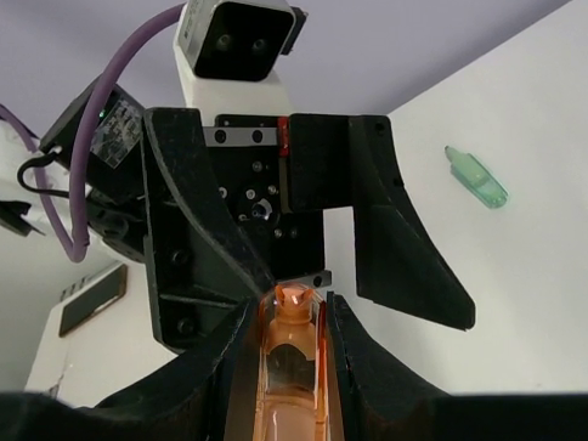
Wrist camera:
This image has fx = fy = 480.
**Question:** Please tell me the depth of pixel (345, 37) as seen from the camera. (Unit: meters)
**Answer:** 0.624

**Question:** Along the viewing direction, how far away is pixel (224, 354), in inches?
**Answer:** 3.8

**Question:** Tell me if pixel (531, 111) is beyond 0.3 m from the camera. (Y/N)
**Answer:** Y.

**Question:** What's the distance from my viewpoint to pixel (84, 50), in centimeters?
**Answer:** 58.5

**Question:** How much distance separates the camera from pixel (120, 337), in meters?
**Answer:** 0.719

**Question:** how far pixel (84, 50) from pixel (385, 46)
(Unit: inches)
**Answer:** 14.7

